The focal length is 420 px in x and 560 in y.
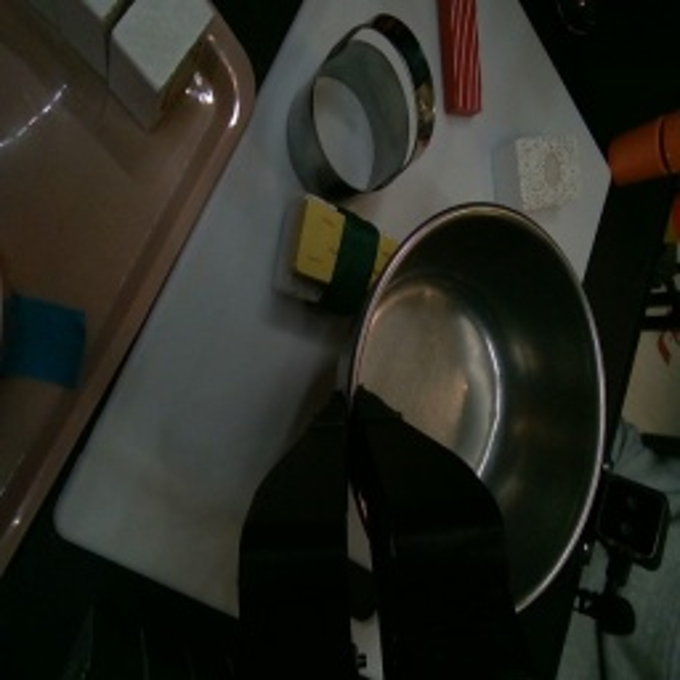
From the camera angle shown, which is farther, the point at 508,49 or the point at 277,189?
the point at 508,49

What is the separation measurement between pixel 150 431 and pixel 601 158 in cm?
38.1

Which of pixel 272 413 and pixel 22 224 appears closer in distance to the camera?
pixel 22 224

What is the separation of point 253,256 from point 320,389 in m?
0.064

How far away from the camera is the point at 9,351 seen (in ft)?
0.523

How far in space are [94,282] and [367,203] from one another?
143mm

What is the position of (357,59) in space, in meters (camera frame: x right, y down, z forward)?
(0.008, -0.106, 0.206)

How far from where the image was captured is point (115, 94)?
6.94 inches

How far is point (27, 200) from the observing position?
0.164 meters

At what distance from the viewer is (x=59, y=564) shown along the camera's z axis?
17.4 centimetres

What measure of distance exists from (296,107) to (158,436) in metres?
0.136

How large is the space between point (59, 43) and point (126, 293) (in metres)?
0.079

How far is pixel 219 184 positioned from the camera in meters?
0.200

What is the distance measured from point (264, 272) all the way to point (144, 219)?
57 mm

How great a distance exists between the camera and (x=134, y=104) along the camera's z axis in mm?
173

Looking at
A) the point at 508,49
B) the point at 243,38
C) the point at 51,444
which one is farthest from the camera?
the point at 508,49

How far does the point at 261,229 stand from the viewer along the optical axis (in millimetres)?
210

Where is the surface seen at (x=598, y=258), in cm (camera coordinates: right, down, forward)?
(22.2, -5.5, 35.6)

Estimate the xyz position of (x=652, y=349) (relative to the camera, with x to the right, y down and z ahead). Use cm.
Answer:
(165.3, 2.3, 219.1)

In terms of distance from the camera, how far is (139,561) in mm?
187

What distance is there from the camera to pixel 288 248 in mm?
199

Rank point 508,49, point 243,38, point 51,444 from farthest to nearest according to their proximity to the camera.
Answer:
point 508,49
point 243,38
point 51,444

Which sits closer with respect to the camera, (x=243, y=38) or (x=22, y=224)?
(x=22, y=224)
